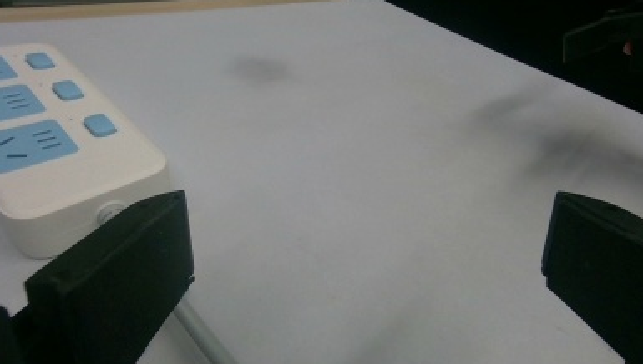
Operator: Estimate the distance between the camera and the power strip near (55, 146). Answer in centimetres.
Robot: 18.9 cm
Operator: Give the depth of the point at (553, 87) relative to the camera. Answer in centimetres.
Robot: 47.3 cm
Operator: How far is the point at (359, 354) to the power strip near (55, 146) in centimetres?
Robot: 18.3 cm
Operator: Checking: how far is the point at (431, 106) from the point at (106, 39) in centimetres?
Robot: 31.9 cm
